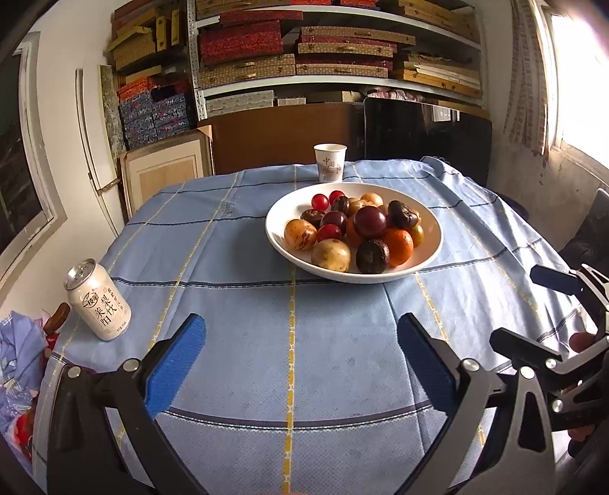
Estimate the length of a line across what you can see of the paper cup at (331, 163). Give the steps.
Real size ≈ 6.0 cm
Endpoints: (316, 163), (344, 163)
Size in pixels = 344 − 316 = 28 px
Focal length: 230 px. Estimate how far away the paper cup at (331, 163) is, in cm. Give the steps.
Distance from the camera = focal length × real size ÷ size in pixels = 230 × 6.0 ÷ 28 = 49.3 cm
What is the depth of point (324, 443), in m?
0.13
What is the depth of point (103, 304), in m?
0.19
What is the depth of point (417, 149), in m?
1.15
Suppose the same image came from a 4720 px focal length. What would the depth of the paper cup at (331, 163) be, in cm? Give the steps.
Distance from the camera = focal length × real size ÷ size in pixels = 4720 × 6.0 ÷ 28 = 1011.4 cm
